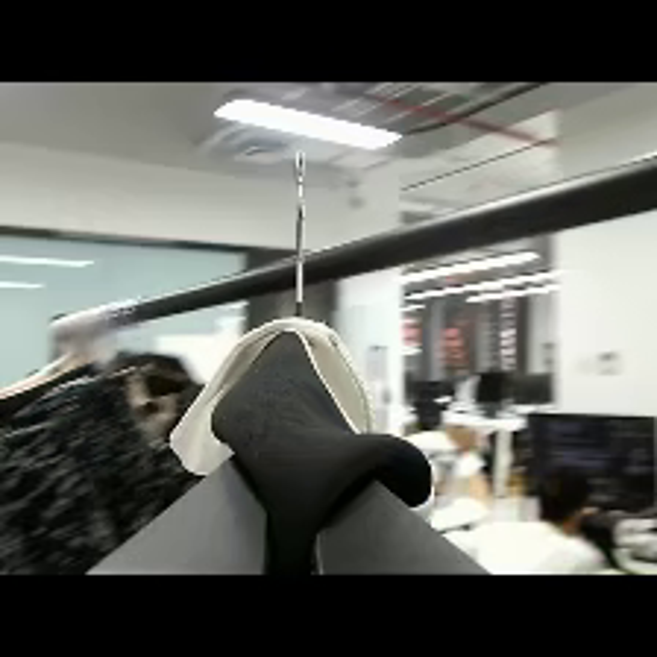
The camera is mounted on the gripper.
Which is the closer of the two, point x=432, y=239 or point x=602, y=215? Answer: point x=602, y=215
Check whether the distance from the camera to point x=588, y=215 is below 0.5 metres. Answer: No.
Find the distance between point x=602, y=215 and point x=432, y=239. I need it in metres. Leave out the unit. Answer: 0.220
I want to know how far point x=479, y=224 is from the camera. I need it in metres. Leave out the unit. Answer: 0.813
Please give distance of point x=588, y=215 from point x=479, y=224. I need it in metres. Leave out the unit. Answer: 0.131
